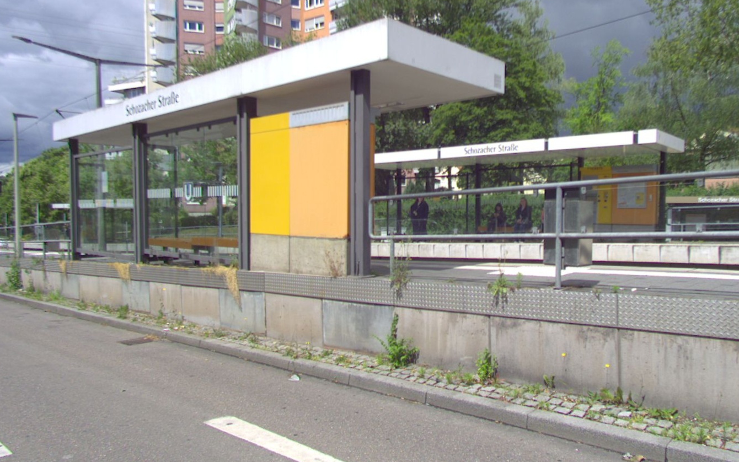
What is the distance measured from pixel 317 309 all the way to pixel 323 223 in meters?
1.00

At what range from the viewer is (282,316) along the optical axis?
7250 millimetres

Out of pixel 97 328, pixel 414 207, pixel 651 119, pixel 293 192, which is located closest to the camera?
pixel 293 192

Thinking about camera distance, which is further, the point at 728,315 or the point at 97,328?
the point at 97,328

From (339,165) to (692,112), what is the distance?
35.7 meters

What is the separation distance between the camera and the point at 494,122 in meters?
35.8

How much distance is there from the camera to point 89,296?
1214 centimetres

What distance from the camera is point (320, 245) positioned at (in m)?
6.74

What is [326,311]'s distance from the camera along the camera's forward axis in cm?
662

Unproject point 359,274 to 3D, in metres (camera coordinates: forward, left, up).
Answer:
(6.30, 0.11, -0.48)

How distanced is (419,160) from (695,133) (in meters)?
21.3

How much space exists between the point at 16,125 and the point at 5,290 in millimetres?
4586

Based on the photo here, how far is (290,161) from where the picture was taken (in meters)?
7.17

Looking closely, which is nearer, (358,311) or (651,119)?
(358,311)

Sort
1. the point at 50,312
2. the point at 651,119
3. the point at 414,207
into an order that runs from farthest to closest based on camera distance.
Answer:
the point at 651,119
the point at 414,207
the point at 50,312

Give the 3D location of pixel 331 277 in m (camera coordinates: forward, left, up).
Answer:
(6.55, 0.44, -0.53)

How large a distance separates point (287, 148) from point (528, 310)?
12.8 ft

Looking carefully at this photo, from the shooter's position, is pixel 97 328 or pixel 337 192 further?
pixel 97 328

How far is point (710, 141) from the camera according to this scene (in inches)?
1254

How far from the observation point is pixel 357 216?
6.26 meters

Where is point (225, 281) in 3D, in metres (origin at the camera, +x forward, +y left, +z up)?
(8.06, 2.05, -0.70)

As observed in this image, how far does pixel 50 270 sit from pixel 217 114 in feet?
25.4

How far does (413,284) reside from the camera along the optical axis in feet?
18.5
